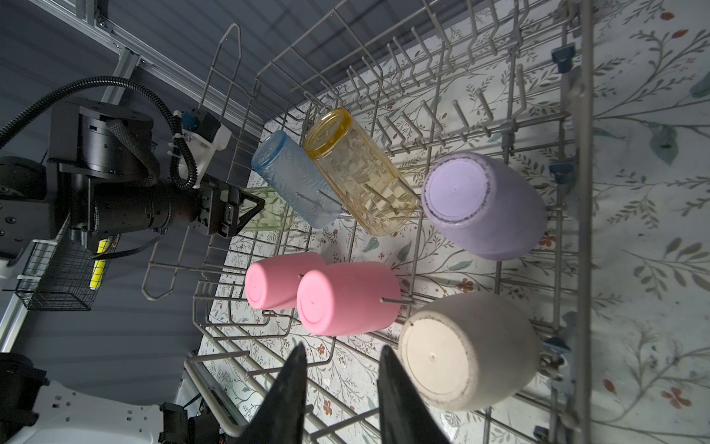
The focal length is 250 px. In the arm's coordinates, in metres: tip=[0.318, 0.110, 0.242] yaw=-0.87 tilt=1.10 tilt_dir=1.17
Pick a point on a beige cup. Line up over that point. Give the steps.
Beige cup: pixel (469, 341)
Spot straight below the gripper: (345, 359)
Error right in the picture ≈ 0.020 m
Error up in the picture ≈ 0.008 m
Picture right, in the arm's axes = (cos(yaw), sin(yaw)) = (cos(-0.87), sin(-0.87)) = (0.645, -0.764)
Picture up, in the arm's axes = (-sin(yaw), cos(yaw)) = (0.764, 0.645)
Move = error right × picture right + error up × picture up = 0.020 × (0.645, -0.764) + 0.008 × (0.764, 0.645) = (0.019, -0.010) m
Target = tip + move = (0.318, 0.110) + (0.019, -0.010) = (0.337, 0.100) m
Length of the move = √(0.019² + (-0.010)²) = 0.021 m
Lined up to begin with (within 0.02 m)? 0.021 ≥ 0.02, so no
